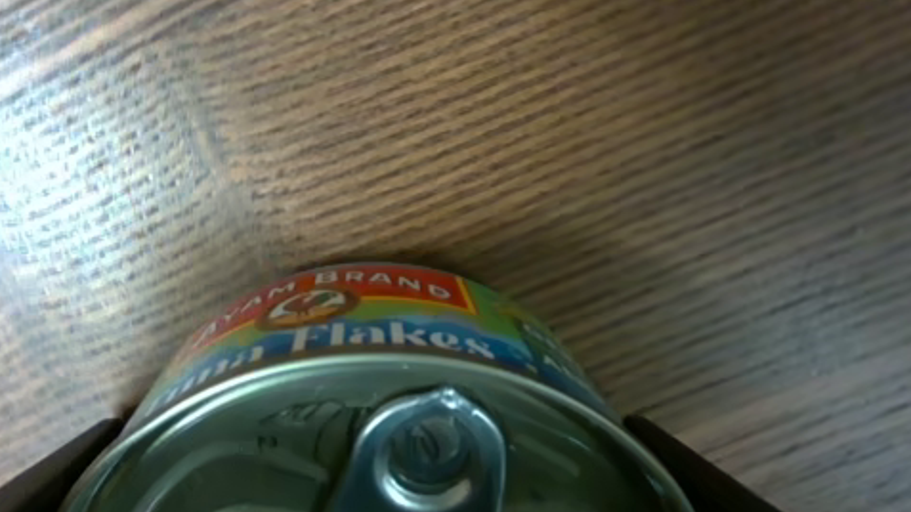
How far off is the can from the fingertips in each gripper direction?
0.0 inches right; 1.1 inches up; 1.0 inches back
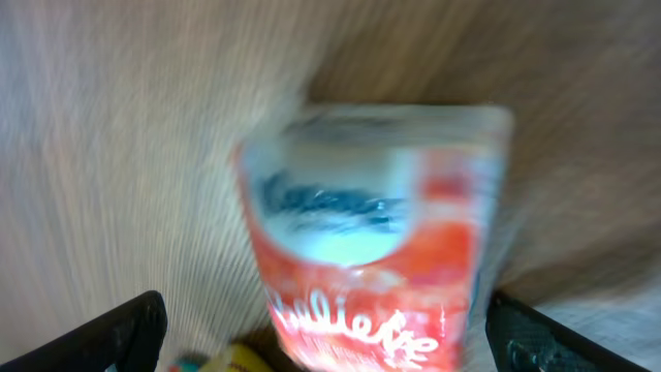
How far off is the packet from the fingertips in each gripper direction?
0.3 inches right; 1.7 inches up; 0.4 inches back
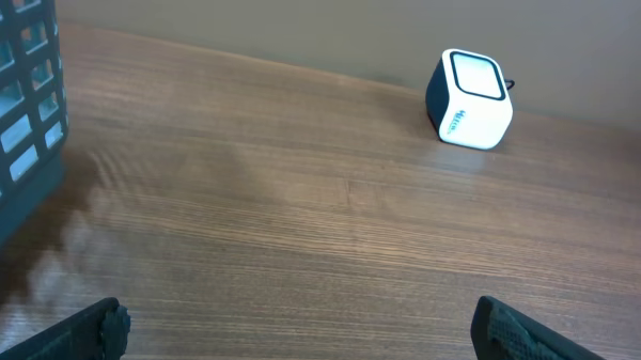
How far off is the basket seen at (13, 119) from the fingertips in each gripper direction?
6.5 inches left; 0.9 inches up; 4.9 inches forward
